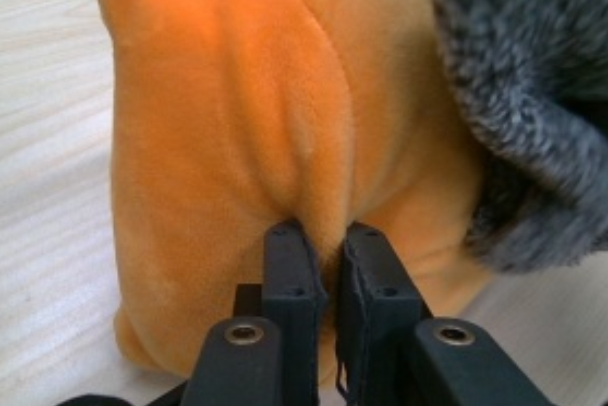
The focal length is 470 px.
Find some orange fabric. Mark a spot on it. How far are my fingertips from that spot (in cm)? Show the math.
Where the fingertips would meet: pixel (321, 269), depth ≈ 11.4 cm
Orange fabric: pixel (288, 121), depth ≈ 9.1 cm
Ahead = object depth − fingertip depth = 9.1 − 11.4 = -2.3 cm
Right of the fingertips ≈ -0.8 cm
Down from the fingertips ≈ -3.0 cm
Total distance = √(ahead² + right² + down²) = √((-2.3)² + (-0.8)² + (-3.0)²) = 3.9 cm
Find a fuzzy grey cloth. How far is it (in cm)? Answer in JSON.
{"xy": [552, 40], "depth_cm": 8.8}
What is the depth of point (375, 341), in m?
0.08
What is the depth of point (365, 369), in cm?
7.9
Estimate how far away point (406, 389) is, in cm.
7.7
